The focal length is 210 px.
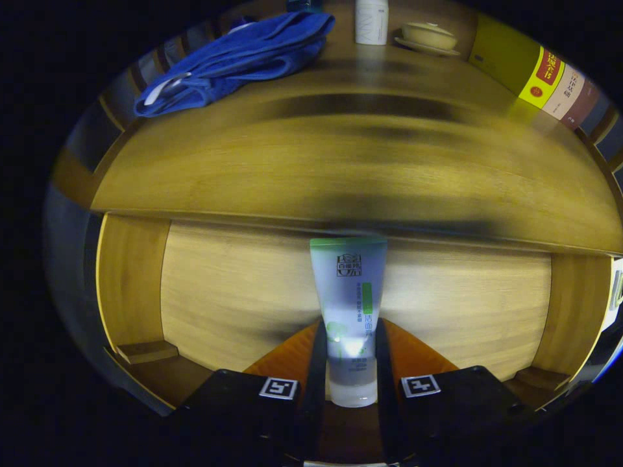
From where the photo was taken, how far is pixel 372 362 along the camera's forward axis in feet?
0.349

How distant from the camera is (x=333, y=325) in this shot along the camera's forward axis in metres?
0.115

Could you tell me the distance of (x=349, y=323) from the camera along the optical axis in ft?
0.368

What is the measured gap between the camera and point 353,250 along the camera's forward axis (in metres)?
0.110

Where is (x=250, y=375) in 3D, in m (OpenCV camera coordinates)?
(-0.028, 0.063, 0.064)

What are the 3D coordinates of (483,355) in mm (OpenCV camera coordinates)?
(150, 130, 114)

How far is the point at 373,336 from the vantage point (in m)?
0.110

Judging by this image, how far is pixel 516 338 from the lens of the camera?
4.16 inches

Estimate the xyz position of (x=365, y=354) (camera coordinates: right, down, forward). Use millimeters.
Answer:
(29, 85, 107)

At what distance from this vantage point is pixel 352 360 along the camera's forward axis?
0.107 metres

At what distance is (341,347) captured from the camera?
11.1 centimetres

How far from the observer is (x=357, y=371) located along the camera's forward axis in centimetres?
10.6
